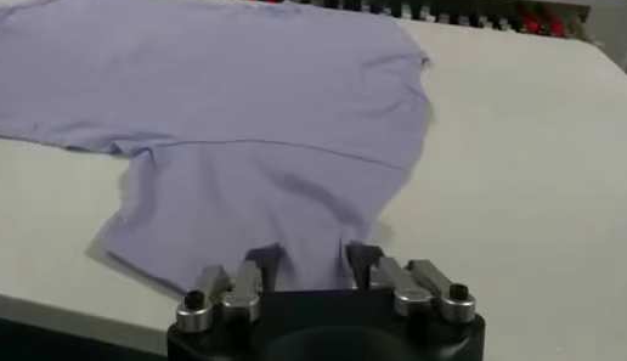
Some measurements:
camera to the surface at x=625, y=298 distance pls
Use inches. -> Approximately 9.3 inches
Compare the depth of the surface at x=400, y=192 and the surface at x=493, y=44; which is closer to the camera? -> The surface at x=400, y=192
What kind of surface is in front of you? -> A white tabletop
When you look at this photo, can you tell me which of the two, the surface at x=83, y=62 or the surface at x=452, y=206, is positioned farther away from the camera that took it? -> The surface at x=83, y=62
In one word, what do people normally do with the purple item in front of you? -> Wear
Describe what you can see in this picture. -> A light purple T-shirt is spread out on a white table, with the gripper's two fingers at one of its sleeves and a row of small items along the far edge.
